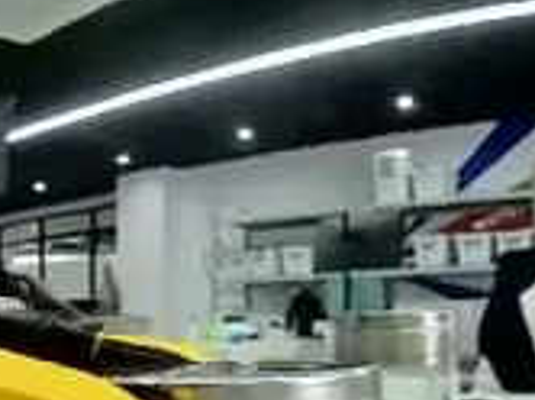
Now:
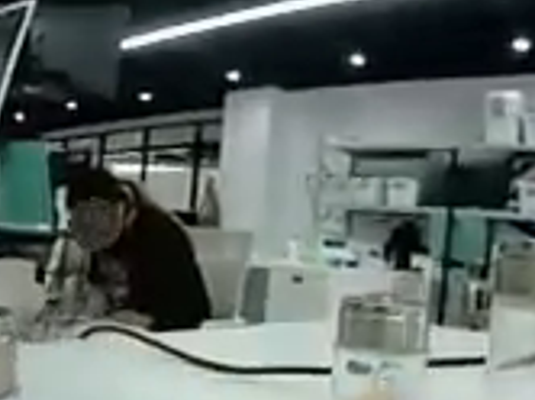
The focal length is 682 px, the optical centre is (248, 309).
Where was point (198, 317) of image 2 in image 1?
out of view
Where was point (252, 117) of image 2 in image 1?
[146, 199]
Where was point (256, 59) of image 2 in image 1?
[144, 141]
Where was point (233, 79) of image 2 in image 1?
[123, 162]
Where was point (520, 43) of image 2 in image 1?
[404, 101]
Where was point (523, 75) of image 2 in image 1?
[410, 132]
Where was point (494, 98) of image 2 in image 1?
[382, 158]
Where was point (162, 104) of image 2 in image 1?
[56, 193]
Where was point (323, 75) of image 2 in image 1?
[213, 152]
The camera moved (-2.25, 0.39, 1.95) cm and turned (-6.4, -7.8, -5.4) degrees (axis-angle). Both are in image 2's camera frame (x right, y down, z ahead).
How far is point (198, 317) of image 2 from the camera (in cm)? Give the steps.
Same point in image 1: out of view, so can't triangulate
Depth ~ 226.9 cm
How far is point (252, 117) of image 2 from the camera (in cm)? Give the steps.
Same point in image 1: (146, 199)
Lens distortion: too large to triangulate
Depth ~ 549.9 cm
